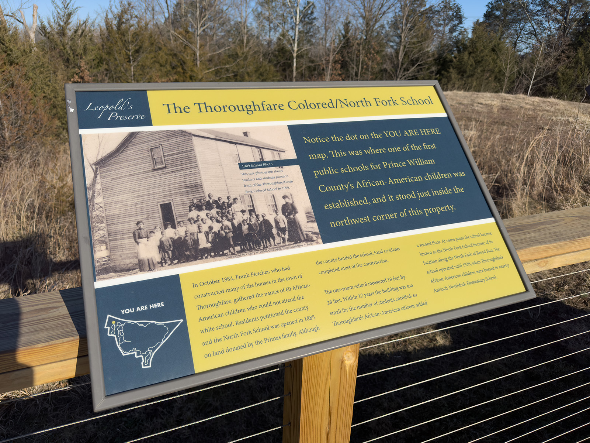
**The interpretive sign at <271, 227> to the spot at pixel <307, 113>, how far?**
334 millimetres.

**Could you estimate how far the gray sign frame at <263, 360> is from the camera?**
900 millimetres.

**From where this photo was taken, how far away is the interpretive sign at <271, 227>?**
997 millimetres.

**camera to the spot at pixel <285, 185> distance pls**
1057 millimetres.

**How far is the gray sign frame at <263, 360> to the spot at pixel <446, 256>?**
501 millimetres.

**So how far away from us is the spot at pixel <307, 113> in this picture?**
1173 millimetres.

